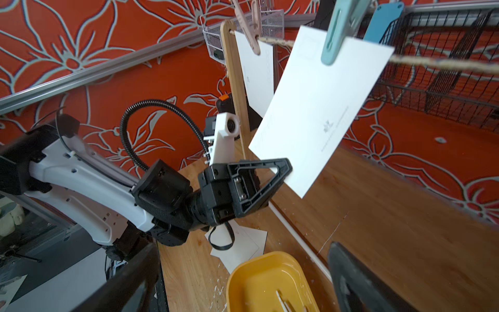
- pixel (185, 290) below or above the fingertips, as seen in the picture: below
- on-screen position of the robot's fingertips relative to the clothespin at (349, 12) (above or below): below
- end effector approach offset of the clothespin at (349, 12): 100 mm
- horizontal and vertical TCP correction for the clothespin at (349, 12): right by 78 mm, up by 117 mm
